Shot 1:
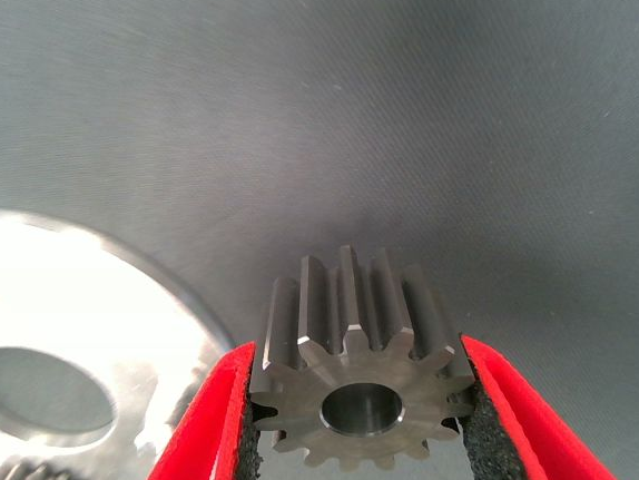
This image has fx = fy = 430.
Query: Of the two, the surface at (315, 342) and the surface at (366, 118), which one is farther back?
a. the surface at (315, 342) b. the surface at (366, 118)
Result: b
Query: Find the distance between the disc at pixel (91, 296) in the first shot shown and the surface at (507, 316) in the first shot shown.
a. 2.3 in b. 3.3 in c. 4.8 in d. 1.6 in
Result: c
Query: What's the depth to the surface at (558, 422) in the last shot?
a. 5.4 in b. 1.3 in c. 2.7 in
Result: c
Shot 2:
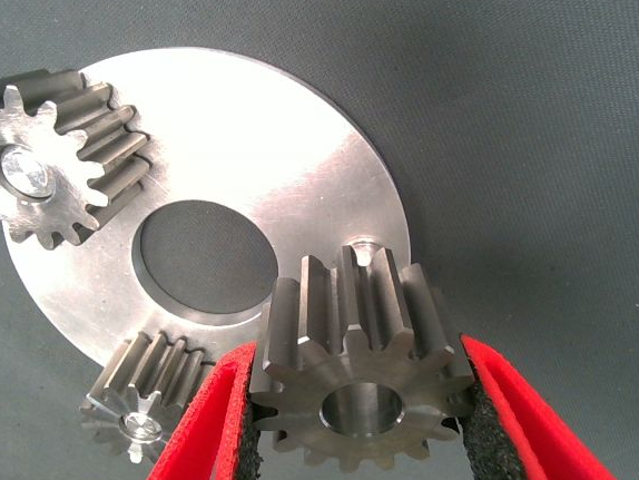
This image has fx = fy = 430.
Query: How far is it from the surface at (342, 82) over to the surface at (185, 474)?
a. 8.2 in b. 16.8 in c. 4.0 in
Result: c
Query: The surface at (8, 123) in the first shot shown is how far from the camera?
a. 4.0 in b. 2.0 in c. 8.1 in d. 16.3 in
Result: a
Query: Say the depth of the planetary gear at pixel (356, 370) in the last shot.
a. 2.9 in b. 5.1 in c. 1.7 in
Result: a
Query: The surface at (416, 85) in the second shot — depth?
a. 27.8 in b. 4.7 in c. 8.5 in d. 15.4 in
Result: b
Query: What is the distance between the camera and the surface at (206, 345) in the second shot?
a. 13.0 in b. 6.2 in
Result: b
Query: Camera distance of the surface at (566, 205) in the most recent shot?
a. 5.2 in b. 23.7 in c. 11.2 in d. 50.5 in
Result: a
